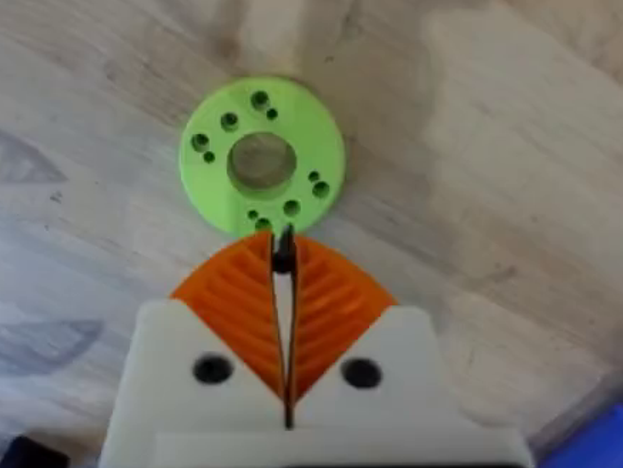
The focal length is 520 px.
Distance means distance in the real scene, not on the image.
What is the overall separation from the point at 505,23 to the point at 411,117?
0.063 m

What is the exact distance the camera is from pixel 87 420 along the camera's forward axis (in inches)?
14.89

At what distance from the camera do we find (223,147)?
26.9 centimetres

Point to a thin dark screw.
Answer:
(284, 253)

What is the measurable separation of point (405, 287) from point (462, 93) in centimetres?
12.4

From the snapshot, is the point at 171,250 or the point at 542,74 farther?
the point at 171,250

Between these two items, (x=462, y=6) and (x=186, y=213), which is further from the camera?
(x=186, y=213)

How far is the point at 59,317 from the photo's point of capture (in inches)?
13.19

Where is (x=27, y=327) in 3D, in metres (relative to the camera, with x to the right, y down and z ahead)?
(-0.191, 0.063, 0.337)

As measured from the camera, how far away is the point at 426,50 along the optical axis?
273 millimetres

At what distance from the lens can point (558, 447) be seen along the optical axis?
0.405m

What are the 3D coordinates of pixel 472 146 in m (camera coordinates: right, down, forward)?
(0.089, -0.049, 0.299)

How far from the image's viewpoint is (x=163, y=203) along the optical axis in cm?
30.3

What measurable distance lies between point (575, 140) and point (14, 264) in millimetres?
340

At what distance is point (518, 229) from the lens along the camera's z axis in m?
0.325

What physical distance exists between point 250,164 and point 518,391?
10.01 inches

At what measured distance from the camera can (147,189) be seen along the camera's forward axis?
0.978 feet

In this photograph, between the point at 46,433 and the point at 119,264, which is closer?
the point at 119,264
